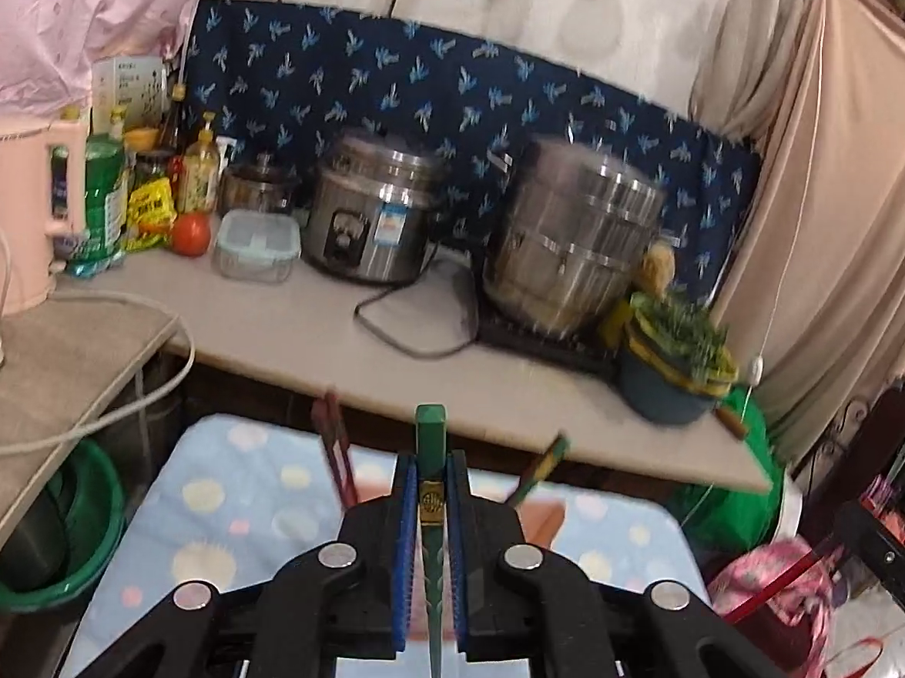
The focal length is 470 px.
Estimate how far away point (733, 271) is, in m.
0.989
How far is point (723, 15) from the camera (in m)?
0.876
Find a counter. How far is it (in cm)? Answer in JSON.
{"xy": [292, 334], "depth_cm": 67.8}
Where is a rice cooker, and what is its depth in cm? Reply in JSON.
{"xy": [373, 218], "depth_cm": 79.7}
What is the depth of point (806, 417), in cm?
105.4
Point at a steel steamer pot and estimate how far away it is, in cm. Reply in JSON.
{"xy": [573, 242], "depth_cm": 72.7}
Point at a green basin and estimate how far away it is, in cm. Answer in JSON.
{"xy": [76, 534], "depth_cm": 52.6}
